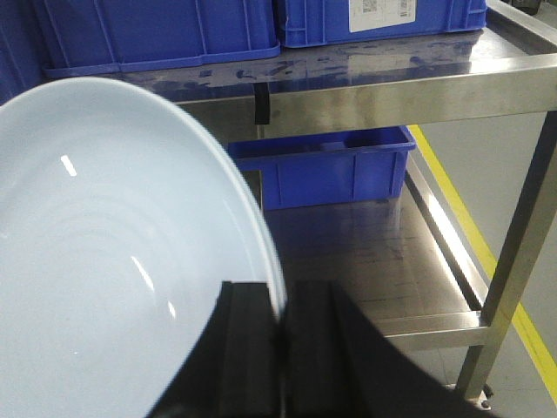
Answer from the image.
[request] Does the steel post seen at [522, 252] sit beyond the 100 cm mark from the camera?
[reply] No.
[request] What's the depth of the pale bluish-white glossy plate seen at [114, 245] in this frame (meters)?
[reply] I'd say 0.161 m.
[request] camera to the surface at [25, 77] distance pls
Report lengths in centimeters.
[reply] About 60.8 cm.
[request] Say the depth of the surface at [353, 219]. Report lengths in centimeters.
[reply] 113.6 cm or so.
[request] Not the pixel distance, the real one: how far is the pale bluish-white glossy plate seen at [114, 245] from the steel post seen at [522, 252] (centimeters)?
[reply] It comes to 70.2 cm.
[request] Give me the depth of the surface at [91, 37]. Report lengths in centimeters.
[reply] About 65.6 cm from the camera.
